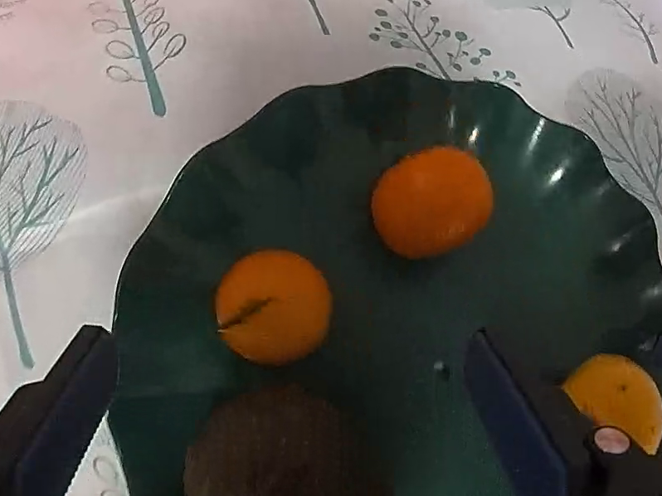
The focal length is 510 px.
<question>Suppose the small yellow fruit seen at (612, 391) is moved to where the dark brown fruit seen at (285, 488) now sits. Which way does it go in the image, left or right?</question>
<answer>left</answer>
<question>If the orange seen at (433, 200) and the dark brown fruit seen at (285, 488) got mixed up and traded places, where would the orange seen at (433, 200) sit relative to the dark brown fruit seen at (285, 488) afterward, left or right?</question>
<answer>left</answer>
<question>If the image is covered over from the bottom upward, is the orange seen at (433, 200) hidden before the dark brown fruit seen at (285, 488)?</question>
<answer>no</answer>
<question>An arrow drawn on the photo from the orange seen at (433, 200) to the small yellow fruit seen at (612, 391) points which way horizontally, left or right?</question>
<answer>right</answer>
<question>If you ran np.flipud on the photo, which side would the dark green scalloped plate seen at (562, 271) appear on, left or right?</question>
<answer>right</answer>
